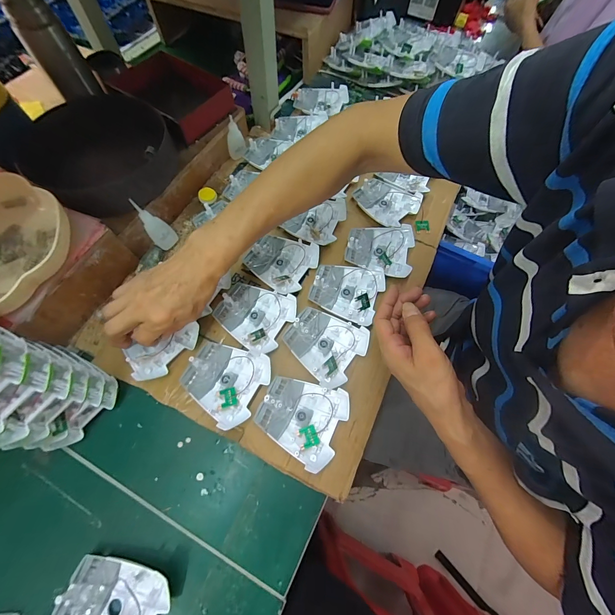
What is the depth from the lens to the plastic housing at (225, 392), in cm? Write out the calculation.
Opposite edges: (264, 354), (219, 429)
Actual span parallel to the image plane ≈ 11.9 cm
Span in pixels = √((264 - 219)² + (429 - 354)²) = 87 px
Focal length ≈ 280 px
Depth = focal length × actual span / span in pixels = 280 × 11.9 / 87 = 38.3 cm
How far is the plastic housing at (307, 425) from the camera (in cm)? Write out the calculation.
Opposite edges: (340, 388), (308, 472)
Actual span parallel to the image plane ≈ 11.7 cm
Span in pixels = √((340 - 308)² + (472 - 388)²) = 90 px
Depth = focal length × actual span / span in pixels = 280 × 11.7 / 90 = 36.4 cm
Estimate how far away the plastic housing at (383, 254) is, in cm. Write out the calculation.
Opposite edges: (346, 246), (414, 245)
Actual span parallel to the image plane ≈ 11.5 cm
Span in pixels = √((414 - 346)² + (246 - 245)²) = 68 px
Depth = focal length × actual span / span in pixels = 280 × 11.5 / 68 = 47.4 cm
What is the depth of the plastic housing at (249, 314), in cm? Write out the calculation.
Opposite edges: (215, 307), (277, 347)
Actual span parallel to the image plane ≈ 11.1 cm
Span in pixels = √((277 - 215)² + (347 - 307)²) = 74 px
Depth = focal length × actual span / span in pixels = 280 × 11.1 / 74 = 42.0 cm
